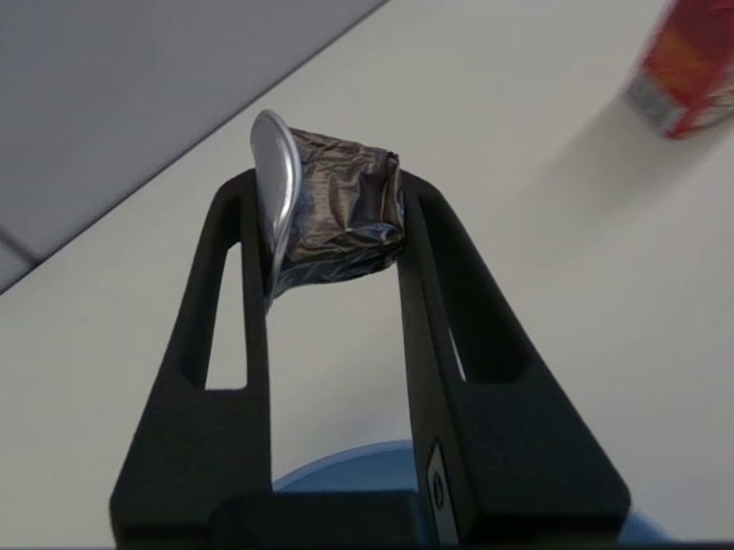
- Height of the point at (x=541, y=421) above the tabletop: 18 cm
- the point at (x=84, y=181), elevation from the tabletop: 3 cm
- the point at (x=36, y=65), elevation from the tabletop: 9 cm
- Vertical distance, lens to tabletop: 25 cm
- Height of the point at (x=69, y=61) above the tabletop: 9 cm
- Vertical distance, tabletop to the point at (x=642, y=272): 0 cm
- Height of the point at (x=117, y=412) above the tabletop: 0 cm
